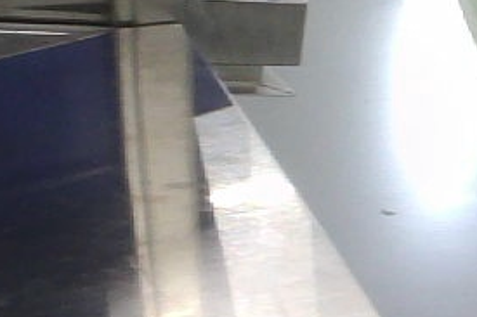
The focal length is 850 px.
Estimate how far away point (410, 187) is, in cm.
224.7
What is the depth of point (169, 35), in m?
0.771
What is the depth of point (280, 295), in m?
0.357
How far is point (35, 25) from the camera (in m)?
0.779
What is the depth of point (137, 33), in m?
0.765
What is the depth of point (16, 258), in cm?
38.7
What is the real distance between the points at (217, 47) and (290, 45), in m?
0.076
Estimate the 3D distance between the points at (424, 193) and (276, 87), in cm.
130.9
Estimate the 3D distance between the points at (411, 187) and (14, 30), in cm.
156.9
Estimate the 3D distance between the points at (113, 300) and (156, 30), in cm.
45.0
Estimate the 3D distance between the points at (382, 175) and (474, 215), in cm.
38.9
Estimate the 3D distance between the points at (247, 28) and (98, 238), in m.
0.477
